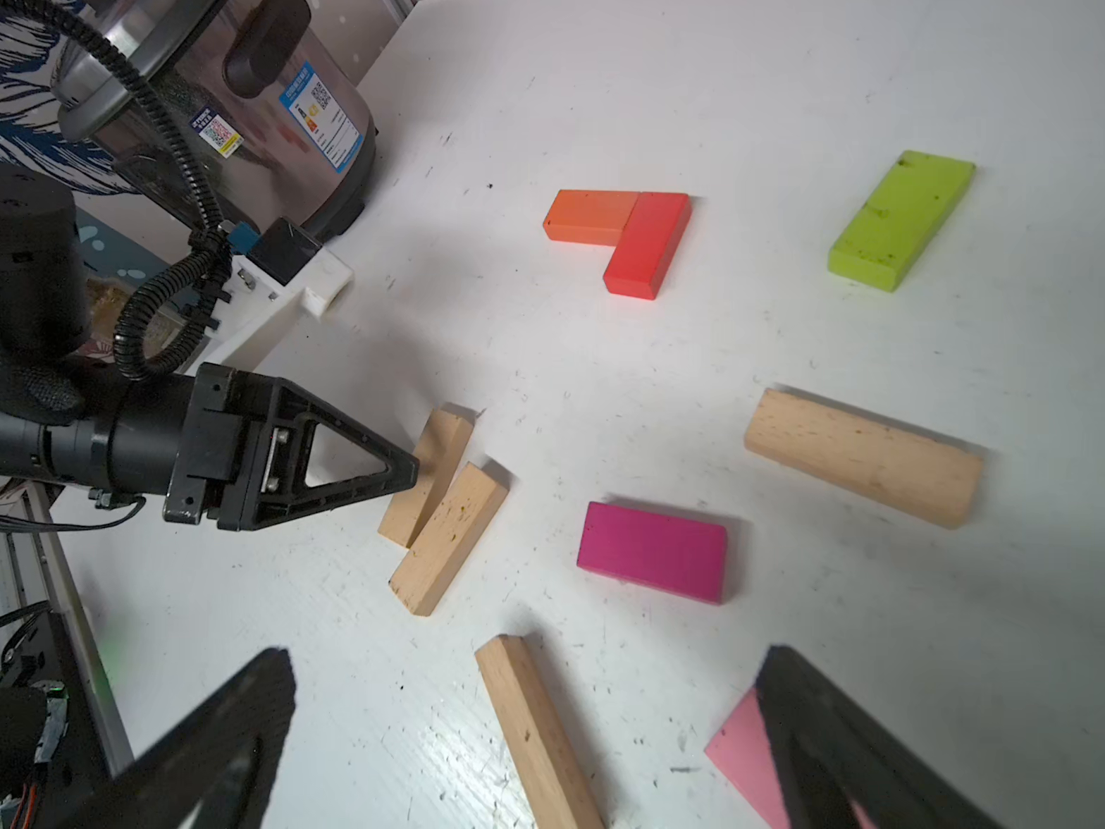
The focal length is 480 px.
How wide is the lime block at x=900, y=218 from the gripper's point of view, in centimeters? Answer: 3.2 cm
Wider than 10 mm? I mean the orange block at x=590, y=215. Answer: yep
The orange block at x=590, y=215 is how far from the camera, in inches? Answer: 11.8 in
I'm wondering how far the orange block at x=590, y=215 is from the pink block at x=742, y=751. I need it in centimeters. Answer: 26.3 cm
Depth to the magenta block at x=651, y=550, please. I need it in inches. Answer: 8.0 in
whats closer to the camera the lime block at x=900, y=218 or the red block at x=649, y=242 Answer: the lime block
